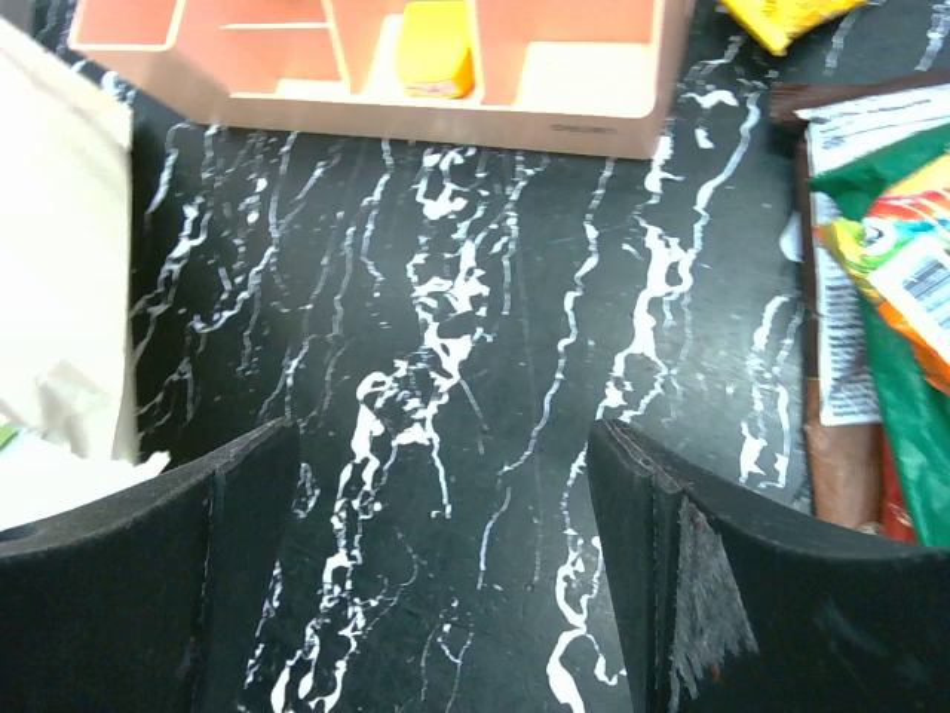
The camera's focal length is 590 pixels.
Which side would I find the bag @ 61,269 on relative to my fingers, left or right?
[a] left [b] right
a
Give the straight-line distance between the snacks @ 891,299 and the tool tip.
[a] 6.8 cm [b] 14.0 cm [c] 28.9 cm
b
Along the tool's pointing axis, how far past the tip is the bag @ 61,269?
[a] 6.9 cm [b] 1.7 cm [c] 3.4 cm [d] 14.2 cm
d
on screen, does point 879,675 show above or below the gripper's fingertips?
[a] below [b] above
a
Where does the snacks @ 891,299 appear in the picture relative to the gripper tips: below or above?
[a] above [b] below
a
